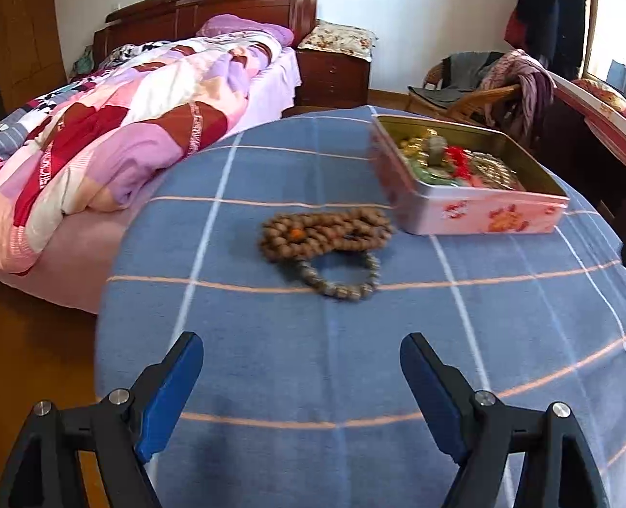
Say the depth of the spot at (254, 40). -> ~50.5 in
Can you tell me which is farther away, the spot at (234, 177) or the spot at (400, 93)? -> the spot at (400, 93)
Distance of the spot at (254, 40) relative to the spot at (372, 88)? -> ~48.8 in
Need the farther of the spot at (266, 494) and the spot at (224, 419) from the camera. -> the spot at (224, 419)
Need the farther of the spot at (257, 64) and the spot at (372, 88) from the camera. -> the spot at (372, 88)
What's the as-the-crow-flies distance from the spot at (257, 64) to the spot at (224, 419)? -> ~53.0 in
